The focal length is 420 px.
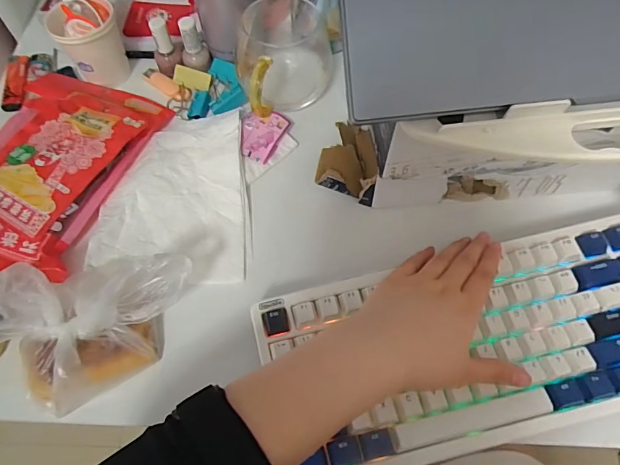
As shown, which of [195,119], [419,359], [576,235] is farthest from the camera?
[195,119]

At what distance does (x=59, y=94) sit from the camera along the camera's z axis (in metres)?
0.46

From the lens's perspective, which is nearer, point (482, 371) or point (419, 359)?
point (419, 359)

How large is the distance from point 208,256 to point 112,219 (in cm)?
10.3

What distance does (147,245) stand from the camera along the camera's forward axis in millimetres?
390

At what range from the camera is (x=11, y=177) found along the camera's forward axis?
37.9 cm

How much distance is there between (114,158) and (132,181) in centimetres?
2.8

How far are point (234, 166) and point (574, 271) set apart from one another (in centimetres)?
30.7

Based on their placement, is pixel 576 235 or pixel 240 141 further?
pixel 240 141

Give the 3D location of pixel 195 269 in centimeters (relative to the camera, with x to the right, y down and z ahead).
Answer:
(-10.6, 3.4, 38.0)

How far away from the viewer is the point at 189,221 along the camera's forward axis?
0.40m

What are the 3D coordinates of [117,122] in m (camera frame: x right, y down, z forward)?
(-0.198, -0.113, 0.420)

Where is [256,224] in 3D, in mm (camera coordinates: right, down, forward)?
(-52, -8, 405)

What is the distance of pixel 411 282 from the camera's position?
303 millimetres

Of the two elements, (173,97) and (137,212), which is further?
(173,97)

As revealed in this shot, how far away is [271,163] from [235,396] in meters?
0.27

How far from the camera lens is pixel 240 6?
1.424 feet

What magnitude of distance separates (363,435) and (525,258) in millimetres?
188

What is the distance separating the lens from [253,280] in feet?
1.26

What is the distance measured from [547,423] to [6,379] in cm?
45.3

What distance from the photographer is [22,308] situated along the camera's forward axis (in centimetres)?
31.6

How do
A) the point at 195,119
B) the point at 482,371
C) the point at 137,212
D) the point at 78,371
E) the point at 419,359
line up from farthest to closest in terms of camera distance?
the point at 195,119, the point at 137,212, the point at 78,371, the point at 482,371, the point at 419,359

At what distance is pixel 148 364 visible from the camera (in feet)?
1.12
